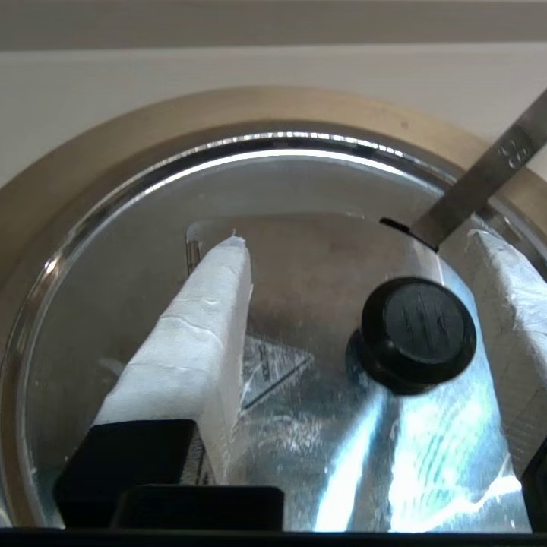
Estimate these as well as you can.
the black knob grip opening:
2 inches
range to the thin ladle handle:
7 inches
